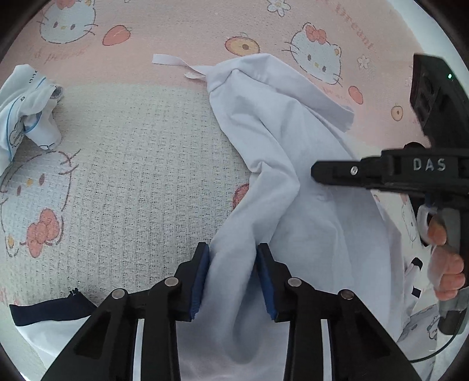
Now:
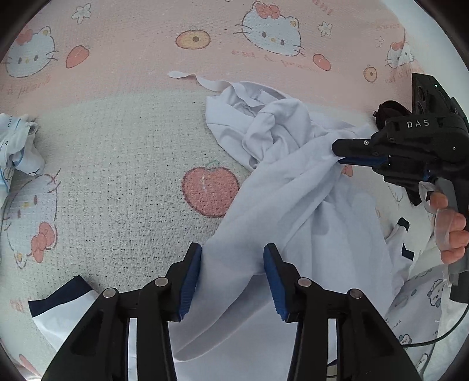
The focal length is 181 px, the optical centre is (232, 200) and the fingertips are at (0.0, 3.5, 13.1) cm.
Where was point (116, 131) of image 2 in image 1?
[157, 122]
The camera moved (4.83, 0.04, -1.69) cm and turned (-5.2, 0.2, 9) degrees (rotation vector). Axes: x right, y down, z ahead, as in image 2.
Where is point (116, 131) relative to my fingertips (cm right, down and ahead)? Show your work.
In image 1: (157, 122)
Lens distortion: too large to triangulate
Depth ≈ 17.9 cm
Right of the camera ≈ -14.4 cm
Down from the camera ≈ -8.5 cm
From the fingertips = (right, down, depth) - fingertips = (-14.4, -8.5, 17.9) - (0.0, 3.5, 13.1) = (-14.4, -12.0, 4.8) cm
Between the fingers? no
